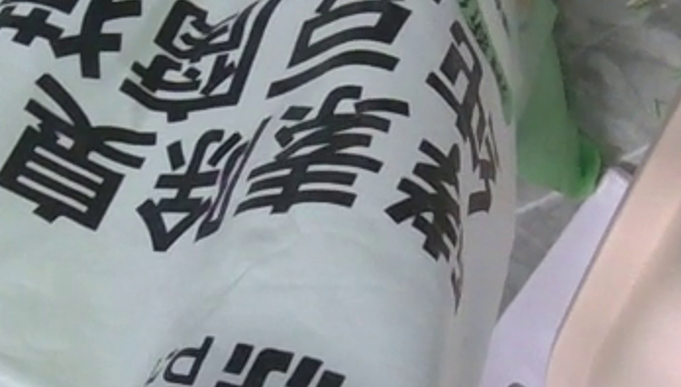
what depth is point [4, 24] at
0.150 m
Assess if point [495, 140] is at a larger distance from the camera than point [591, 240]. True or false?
false
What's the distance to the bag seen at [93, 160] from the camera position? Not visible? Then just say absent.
0.139 m
